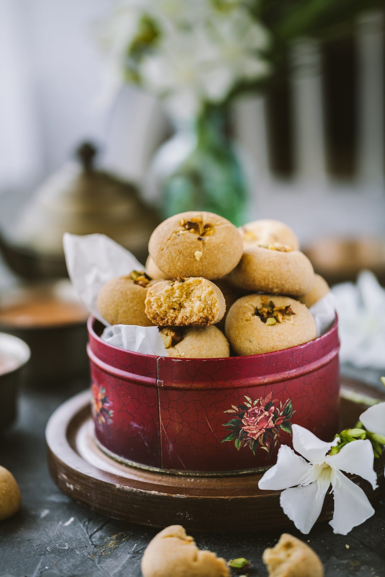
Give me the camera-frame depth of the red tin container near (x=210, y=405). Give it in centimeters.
Roughly 46.8 centimeters.
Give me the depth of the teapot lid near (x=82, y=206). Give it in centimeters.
Roughly 76.8 centimeters.
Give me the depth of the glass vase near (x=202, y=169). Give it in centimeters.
Roughly 82.5 centimeters.
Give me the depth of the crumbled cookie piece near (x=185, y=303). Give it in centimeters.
Roughly 45.8 centimeters.
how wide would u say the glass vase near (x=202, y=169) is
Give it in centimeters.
Roughly 8.6 centimeters.
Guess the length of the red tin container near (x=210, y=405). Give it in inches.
Roughly 5.1 inches.
